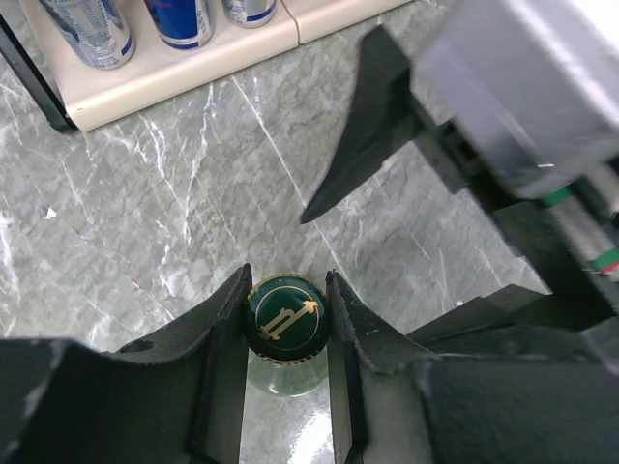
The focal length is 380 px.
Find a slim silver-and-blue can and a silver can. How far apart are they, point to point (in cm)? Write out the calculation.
Slim silver-and-blue can: at (184, 21), depth: about 32.3 cm
Silver can: at (248, 14), depth: about 34.8 cm
Offset across the image: about 5.5 cm
Depth offset = 34.8 - 32.3 = 2.5 cm
Straight-line distance = sqrt(offset across the image^2 + depth offset^2) = sqrt(5.5^2 + 2.5^2) = 6.0 cm
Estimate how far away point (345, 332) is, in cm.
9.5
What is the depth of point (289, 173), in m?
0.364
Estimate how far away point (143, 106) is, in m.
0.361
